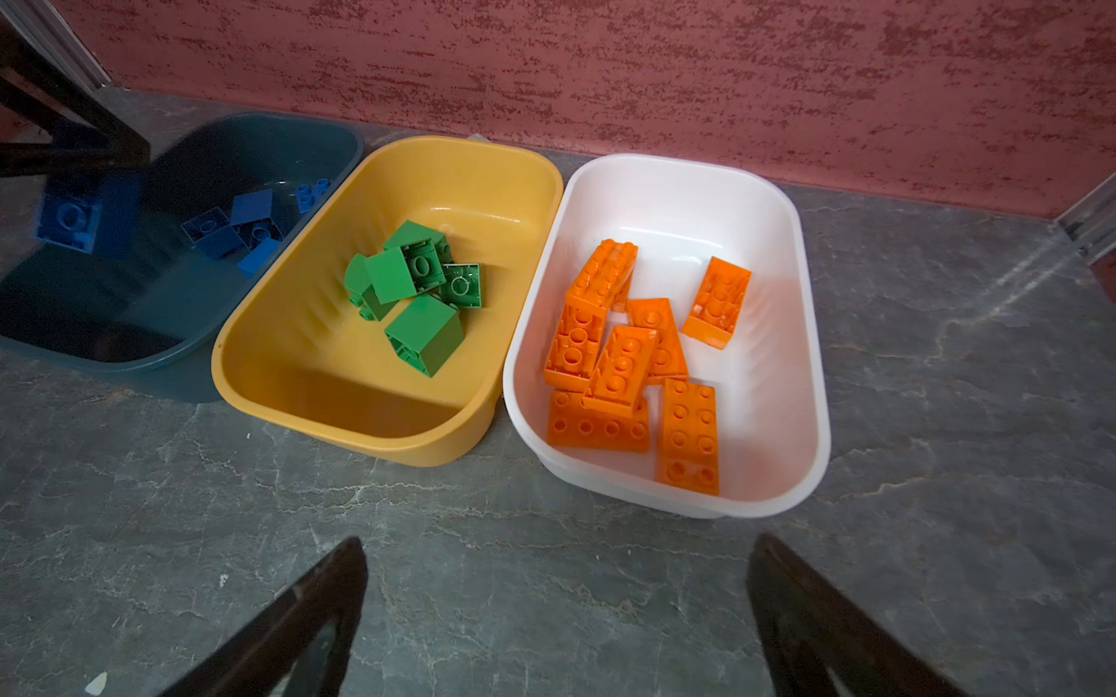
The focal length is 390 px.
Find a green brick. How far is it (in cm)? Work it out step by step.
Location: (424, 332)
Endpoints: (403, 359), (449, 306)
Size in the image = sqrt((449 - 403)^2 + (359 - 306)^2) = 70 px
True size ≈ 4.8 cm
Depth = focal length * true size / size in the image = 390 * 4.8 / 70 = 26.7 cm
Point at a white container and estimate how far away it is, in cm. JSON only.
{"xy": [695, 211], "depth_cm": 32.8}
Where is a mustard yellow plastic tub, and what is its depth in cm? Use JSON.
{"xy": [308, 369], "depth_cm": 27.8}
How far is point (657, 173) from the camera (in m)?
0.315
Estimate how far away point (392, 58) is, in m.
0.435
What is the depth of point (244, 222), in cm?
32.1
